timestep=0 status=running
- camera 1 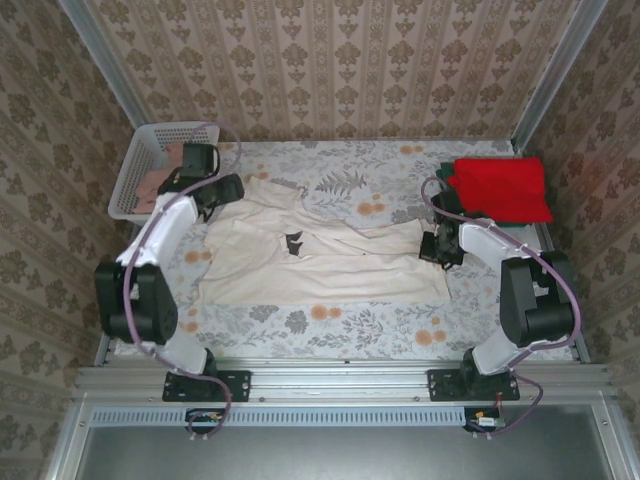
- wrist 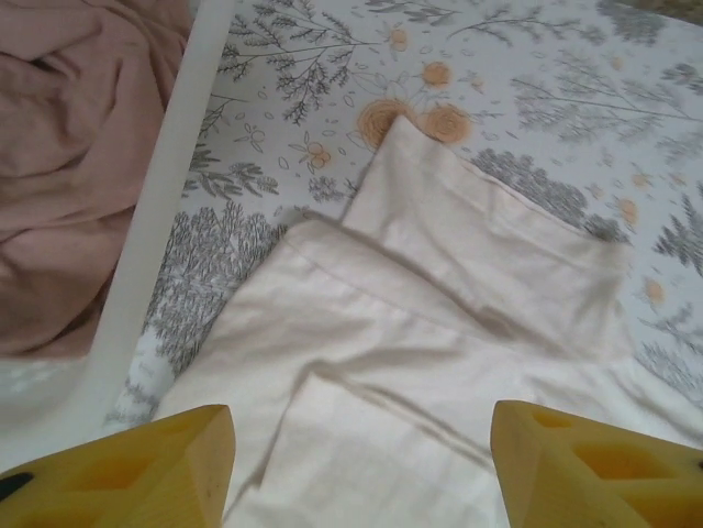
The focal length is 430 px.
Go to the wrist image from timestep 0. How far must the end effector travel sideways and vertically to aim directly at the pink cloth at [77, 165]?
Left by 14.4 cm / up by 2.3 cm
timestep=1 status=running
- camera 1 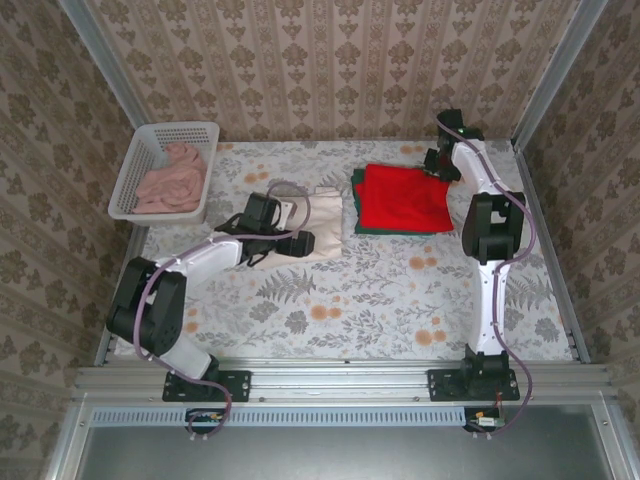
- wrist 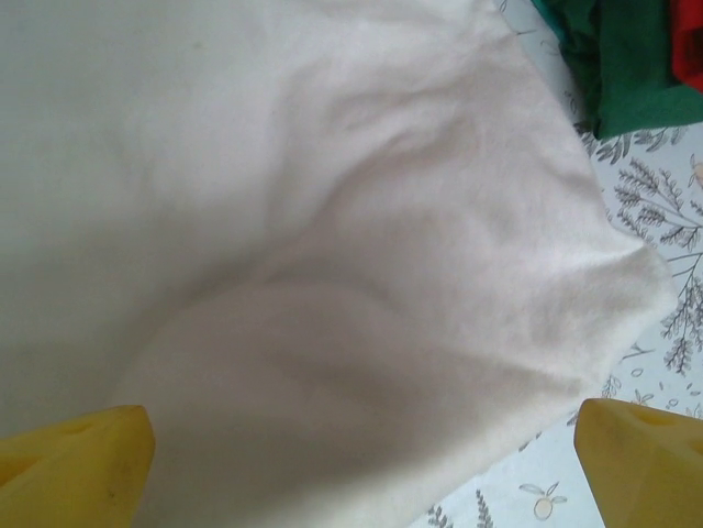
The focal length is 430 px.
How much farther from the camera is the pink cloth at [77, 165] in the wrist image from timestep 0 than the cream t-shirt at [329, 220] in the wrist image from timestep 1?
4.8 cm
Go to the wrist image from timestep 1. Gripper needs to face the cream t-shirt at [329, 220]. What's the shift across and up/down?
Left by 1.2 cm / up by 1.4 cm
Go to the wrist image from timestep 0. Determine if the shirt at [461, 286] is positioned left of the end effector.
No
